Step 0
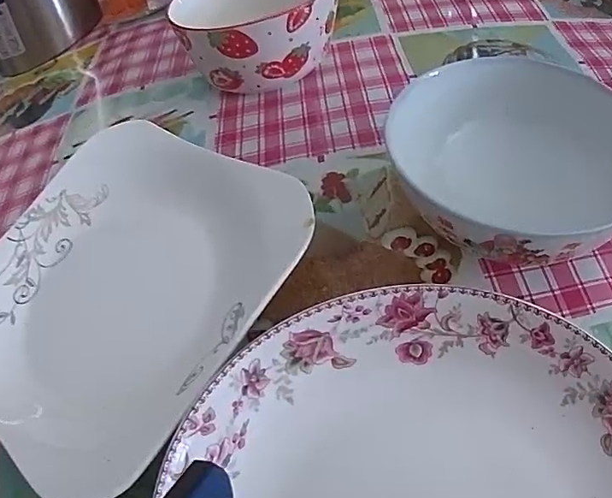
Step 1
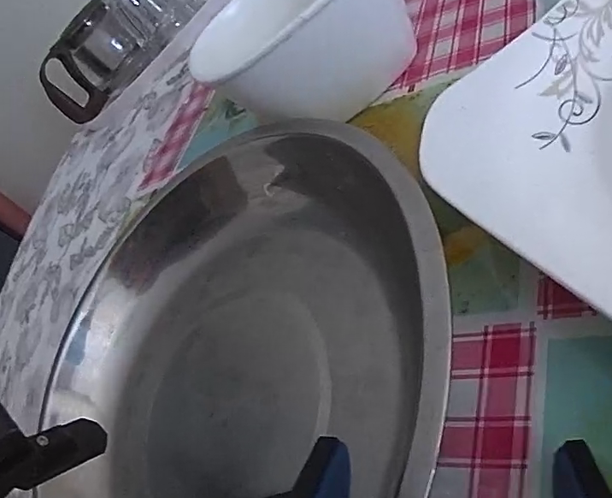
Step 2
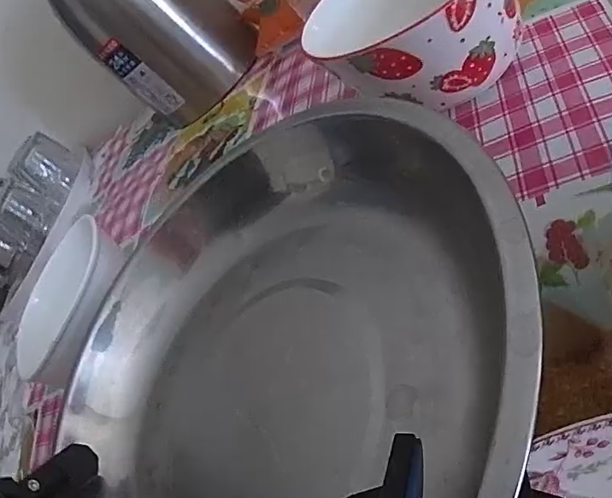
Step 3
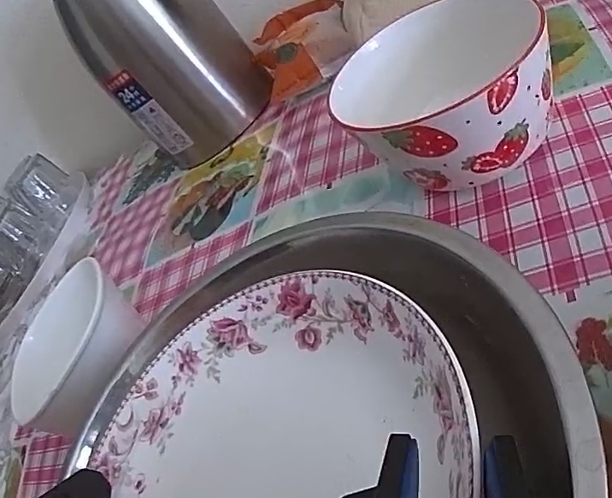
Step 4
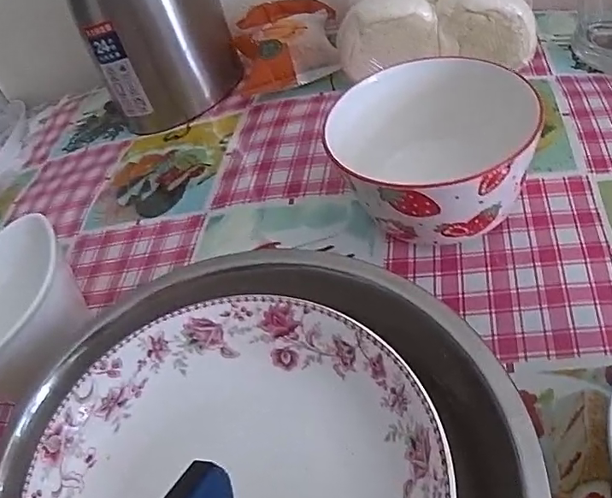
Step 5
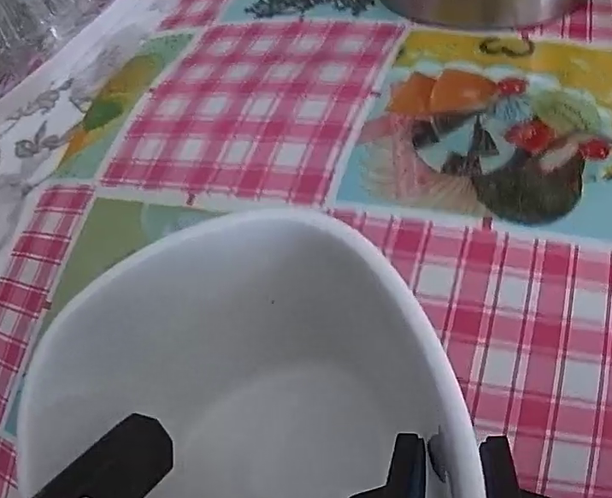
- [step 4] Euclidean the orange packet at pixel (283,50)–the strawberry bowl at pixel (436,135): 0.169 m
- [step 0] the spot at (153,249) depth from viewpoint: 0.259 m
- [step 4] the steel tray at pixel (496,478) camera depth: 0.144 m
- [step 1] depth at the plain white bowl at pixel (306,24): 0.200 m
